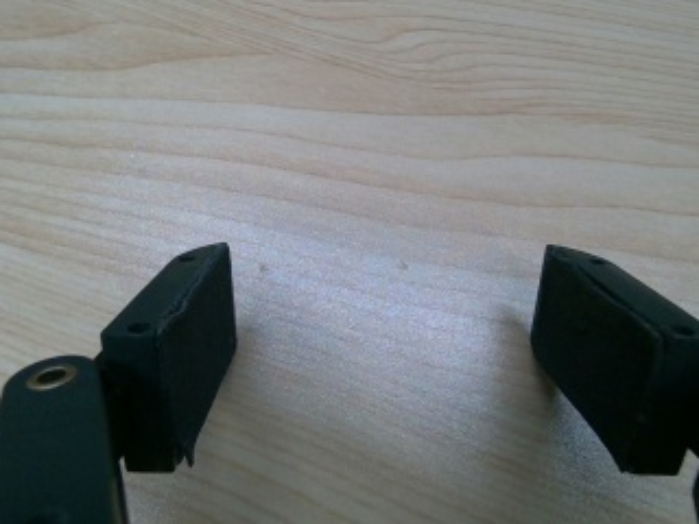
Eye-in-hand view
The distance between the lens and the surface at x=204, y=391 is 78 mm.
The distance from the surface at x=505, y=245 to the surface at x=652, y=127 is 63 mm.
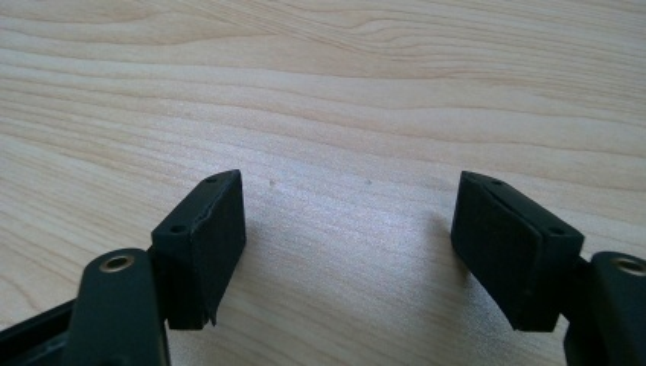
The distance between the lens and the surface at x=66, y=81 is 137 mm.
The distance from the surface at x=179, y=234 to the surface at x=291, y=109 is 81 mm.
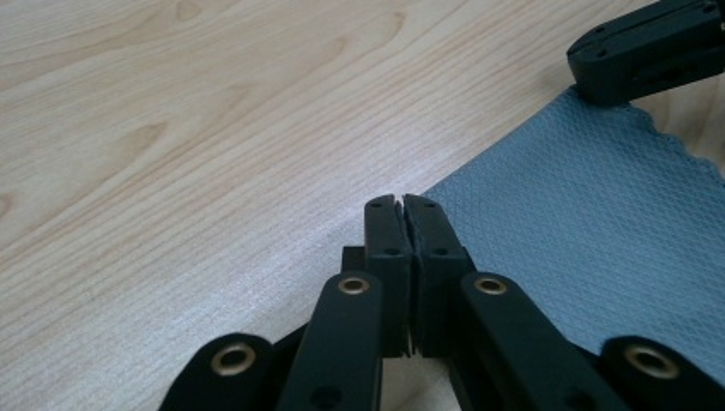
The distance between the lens and the surface at x=187, y=153 is 130 mm.
The distance from the surface at x=187, y=153 to the surface at x=312, y=172 is 45 mm.
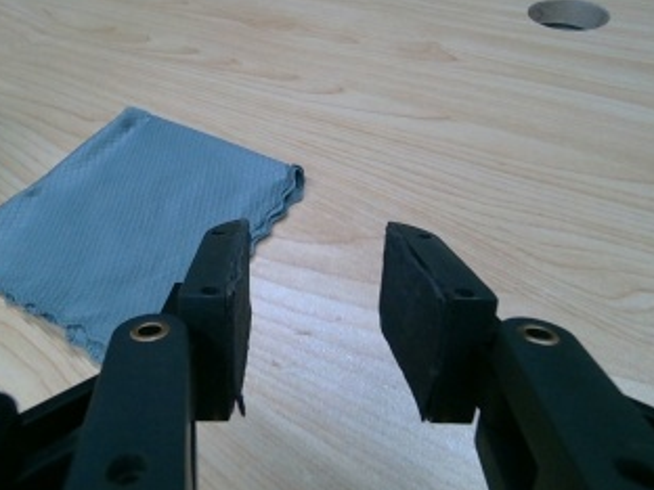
The distance between the lens and the surface at x=395, y=199 is 215 mm.
The distance from the surface at x=441, y=401 to the surface at x=395, y=199 is 149 mm.
